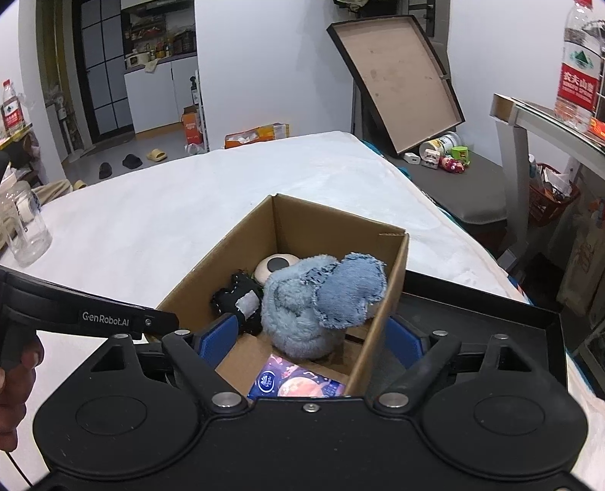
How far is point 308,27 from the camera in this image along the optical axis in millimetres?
1237

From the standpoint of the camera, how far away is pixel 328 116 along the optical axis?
161.2cm

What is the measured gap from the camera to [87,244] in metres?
0.424

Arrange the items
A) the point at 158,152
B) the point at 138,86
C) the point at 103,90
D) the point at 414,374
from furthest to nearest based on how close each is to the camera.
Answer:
1. the point at 103,90
2. the point at 138,86
3. the point at 158,152
4. the point at 414,374

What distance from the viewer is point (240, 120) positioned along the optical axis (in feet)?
4.866

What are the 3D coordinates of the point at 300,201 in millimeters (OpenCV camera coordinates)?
(-2, -46, 296)

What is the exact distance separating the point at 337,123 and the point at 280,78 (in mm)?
463

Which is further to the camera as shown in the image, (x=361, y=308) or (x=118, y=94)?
(x=118, y=94)

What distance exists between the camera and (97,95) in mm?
2215

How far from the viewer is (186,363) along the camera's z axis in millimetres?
70

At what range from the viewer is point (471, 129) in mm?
801

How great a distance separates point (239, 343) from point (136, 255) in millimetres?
250

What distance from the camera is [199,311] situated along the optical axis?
241 millimetres

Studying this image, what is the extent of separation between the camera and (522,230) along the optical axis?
0.495 meters

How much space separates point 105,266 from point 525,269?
92.3 centimetres

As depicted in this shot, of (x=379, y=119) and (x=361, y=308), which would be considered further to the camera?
(x=379, y=119)

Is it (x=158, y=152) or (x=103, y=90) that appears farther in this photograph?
(x=103, y=90)

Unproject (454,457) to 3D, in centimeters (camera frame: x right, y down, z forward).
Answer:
(2.6, 3.7, 3.4)

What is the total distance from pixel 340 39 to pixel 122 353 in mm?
789

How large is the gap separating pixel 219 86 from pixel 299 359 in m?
1.528

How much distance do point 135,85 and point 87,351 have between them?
8.883ft

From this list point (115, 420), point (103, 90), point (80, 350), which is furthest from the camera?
point (103, 90)

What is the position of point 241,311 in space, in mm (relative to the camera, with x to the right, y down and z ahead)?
(-58, 62, 259)
